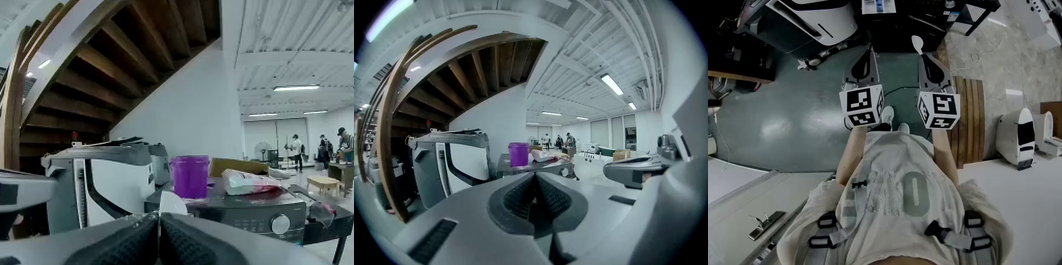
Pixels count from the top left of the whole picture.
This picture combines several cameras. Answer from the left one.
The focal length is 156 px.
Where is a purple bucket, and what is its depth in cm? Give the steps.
Position in the image: (190, 176)
Edge pixels: (171, 177), (207, 177)
Span in pixels = 207 − 171 = 36 px
Physical span ≈ 14.7 cm
Depth = focal length × physical span / span in pixels = 156 × 14.7 / 36 = 63.7 cm
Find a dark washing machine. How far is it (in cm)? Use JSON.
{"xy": [257, 213], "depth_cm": 43.0}
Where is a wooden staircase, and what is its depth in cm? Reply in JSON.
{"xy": [131, 34], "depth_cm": 127.0}
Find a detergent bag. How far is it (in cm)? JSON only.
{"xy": [250, 182], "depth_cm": 56.7}
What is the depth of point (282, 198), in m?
0.465
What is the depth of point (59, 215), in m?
0.785
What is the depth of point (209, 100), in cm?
192.1
